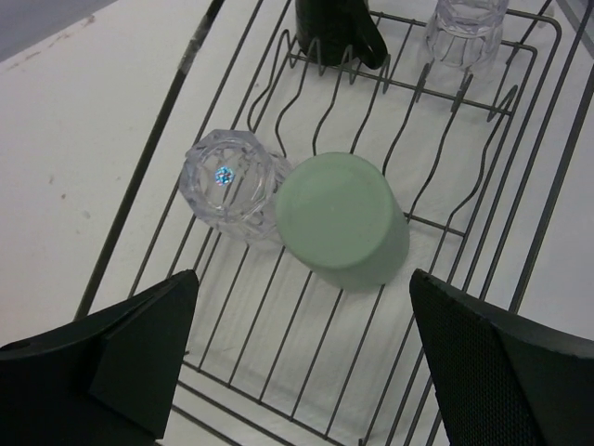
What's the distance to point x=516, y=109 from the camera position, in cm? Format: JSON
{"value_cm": 31.7}

